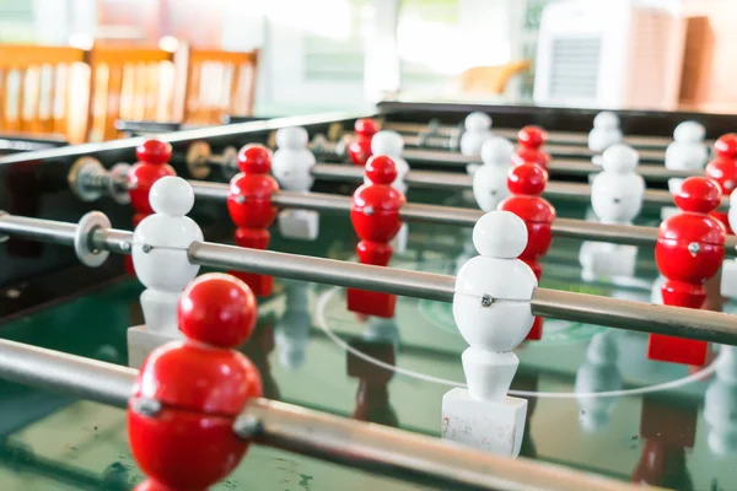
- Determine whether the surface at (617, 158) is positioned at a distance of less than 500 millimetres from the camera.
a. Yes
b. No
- b
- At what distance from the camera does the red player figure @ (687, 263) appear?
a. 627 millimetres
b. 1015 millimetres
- a
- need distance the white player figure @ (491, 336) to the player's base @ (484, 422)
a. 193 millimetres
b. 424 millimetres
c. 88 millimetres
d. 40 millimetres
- d
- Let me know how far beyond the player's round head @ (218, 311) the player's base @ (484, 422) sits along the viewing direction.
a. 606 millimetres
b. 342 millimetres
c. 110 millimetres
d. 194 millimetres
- c
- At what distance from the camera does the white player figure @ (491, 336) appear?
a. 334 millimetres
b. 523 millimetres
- b
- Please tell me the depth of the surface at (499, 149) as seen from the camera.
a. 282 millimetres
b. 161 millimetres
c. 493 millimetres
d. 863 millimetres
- d
